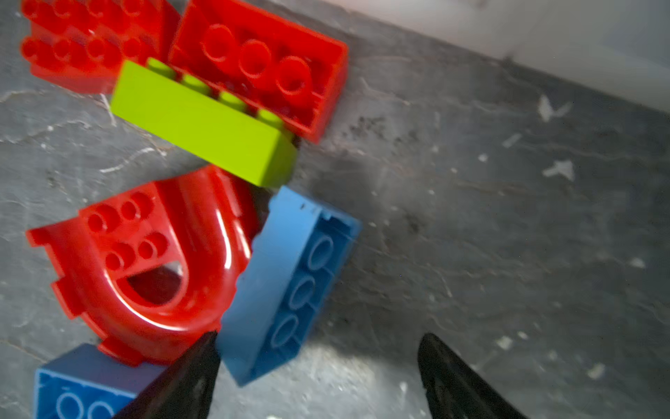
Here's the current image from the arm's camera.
Prompt: After a 90-degree counterclockwise rotation of the image, is the lime green brick seen at (202, 123) positioned below or above the studs-up red brick seen at (83, 44)?
Response: above

Prompt: If I tell a helper to swap the blue brick seen at (290, 276) with the studs-up red brick seen at (83, 44), in which direction would they carry the studs-up red brick seen at (83, 44) across the image, right or left?
Response: right

